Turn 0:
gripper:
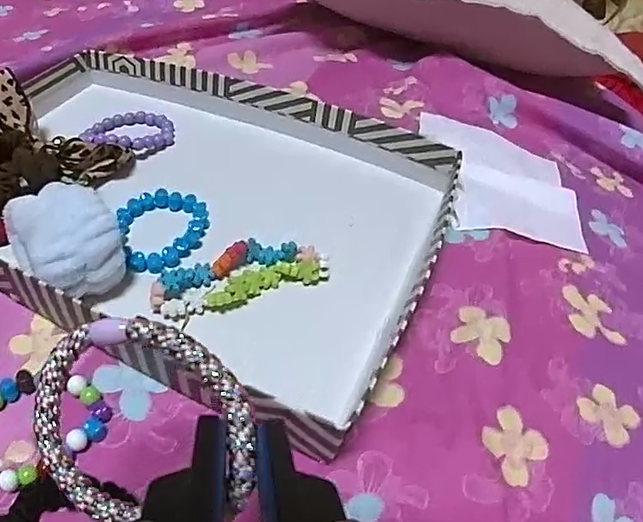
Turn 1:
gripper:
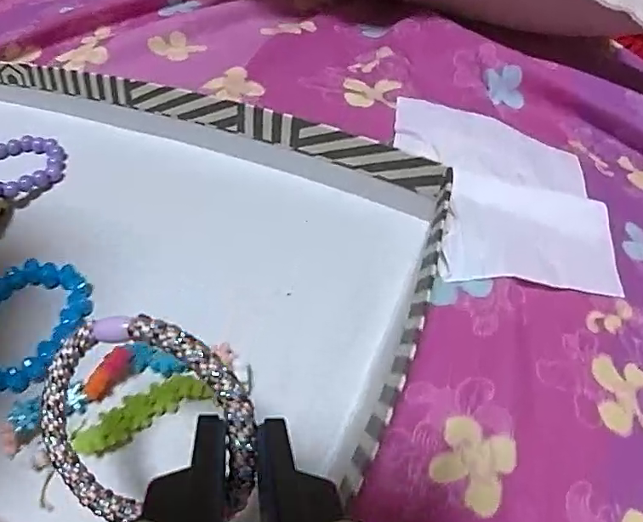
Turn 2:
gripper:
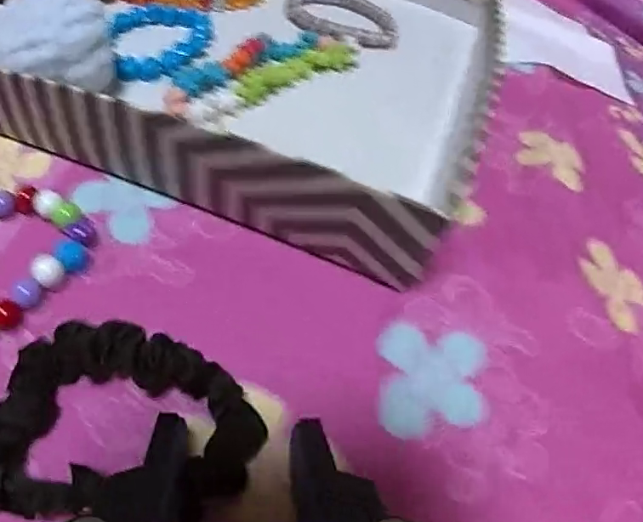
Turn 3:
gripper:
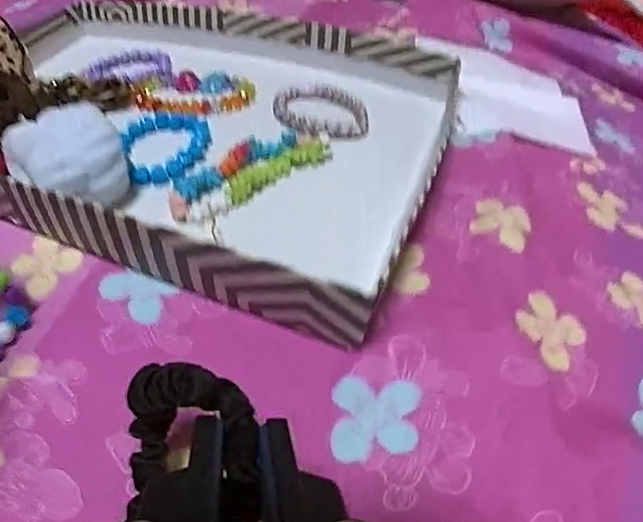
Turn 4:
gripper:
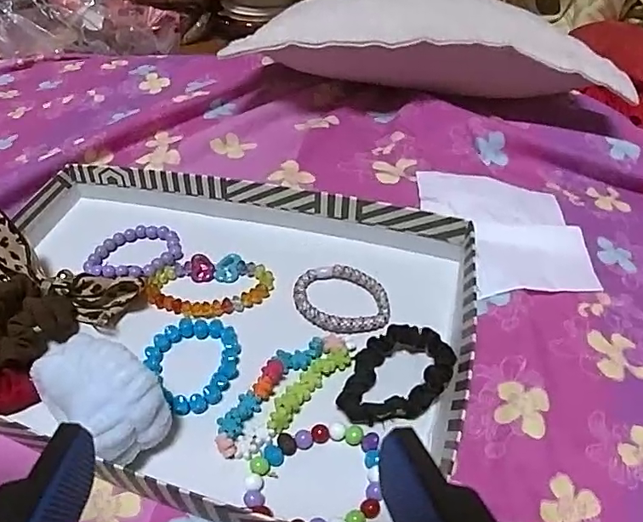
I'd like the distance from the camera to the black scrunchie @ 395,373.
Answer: around 29.4 cm
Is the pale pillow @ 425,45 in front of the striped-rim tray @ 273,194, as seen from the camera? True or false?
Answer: false
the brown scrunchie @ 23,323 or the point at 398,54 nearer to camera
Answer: the brown scrunchie @ 23,323
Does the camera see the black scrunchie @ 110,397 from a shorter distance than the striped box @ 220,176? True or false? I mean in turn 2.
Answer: true
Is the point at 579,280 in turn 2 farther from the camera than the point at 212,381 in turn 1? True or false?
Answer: true
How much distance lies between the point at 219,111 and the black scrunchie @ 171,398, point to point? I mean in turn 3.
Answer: around 23.1 cm
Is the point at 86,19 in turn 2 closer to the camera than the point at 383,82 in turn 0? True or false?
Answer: true
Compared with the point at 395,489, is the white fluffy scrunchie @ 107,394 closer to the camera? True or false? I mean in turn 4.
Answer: false
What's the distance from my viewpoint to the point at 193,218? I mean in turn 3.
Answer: around 24.9 cm
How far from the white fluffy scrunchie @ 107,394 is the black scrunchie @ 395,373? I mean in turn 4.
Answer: around 16.0 cm
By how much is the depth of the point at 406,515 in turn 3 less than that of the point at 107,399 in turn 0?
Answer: 5.6 cm
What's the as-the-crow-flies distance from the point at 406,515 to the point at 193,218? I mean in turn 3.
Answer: around 16.7 cm
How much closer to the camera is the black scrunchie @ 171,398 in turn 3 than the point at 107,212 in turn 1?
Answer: 11.4 cm
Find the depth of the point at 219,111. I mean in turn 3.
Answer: around 32.0 cm
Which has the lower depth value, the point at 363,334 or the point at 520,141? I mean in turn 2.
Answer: the point at 363,334
